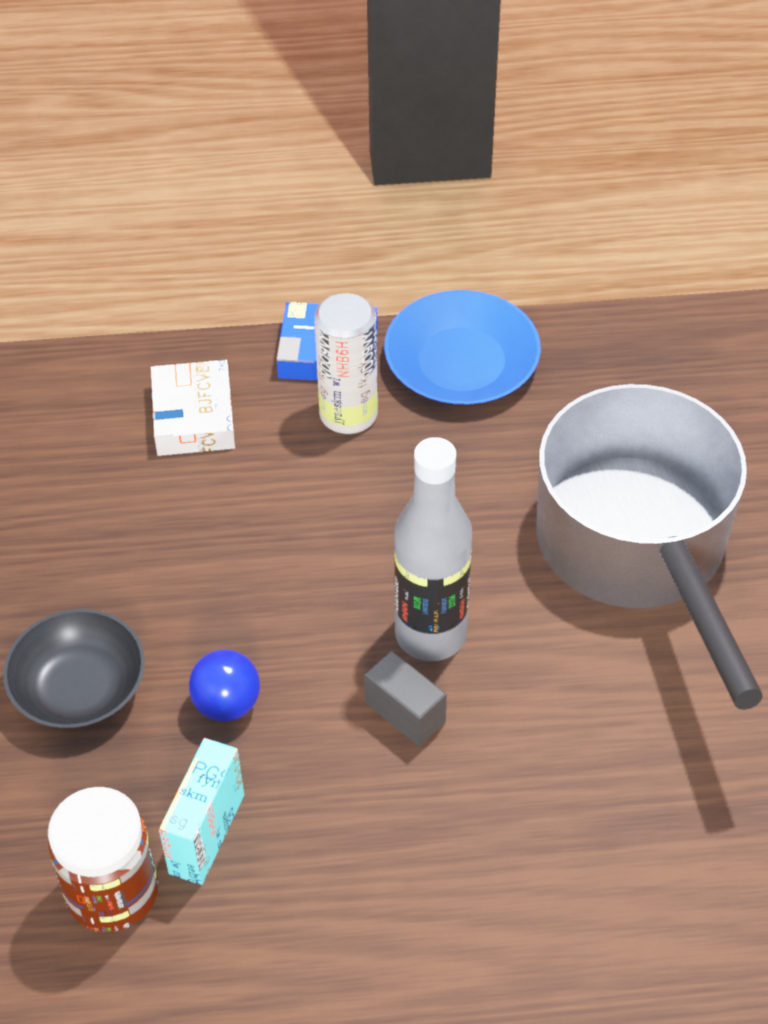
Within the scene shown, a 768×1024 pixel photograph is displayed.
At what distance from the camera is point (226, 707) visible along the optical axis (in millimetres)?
1386

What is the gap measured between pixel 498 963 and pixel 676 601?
1.185ft

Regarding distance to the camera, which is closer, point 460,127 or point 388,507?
point 388,507

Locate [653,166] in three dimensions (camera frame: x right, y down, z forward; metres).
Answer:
(0.445, -0.570, 2.917)

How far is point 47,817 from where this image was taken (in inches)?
53.95

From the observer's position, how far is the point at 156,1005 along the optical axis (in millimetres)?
1276

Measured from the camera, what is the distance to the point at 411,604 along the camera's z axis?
55.17 inches

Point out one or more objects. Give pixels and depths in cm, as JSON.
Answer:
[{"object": "plate", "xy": [462, 346], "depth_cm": 166.9}, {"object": "bottle", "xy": [432, 559], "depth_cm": 134.7}]

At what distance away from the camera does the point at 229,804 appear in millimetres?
1346

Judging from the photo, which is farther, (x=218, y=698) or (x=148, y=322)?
(x=148, y=322)

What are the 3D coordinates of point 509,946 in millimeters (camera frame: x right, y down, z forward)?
(92, 320, 1302)

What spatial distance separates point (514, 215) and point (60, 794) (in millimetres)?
1687

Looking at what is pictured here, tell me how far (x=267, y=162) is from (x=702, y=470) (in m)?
1.558

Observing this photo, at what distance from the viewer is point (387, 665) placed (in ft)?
4.597

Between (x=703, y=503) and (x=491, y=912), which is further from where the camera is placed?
(x=703, y=503)

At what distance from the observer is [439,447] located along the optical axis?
129.6cm

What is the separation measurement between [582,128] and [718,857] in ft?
6.133

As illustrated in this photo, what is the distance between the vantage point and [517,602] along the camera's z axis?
1.492 meters
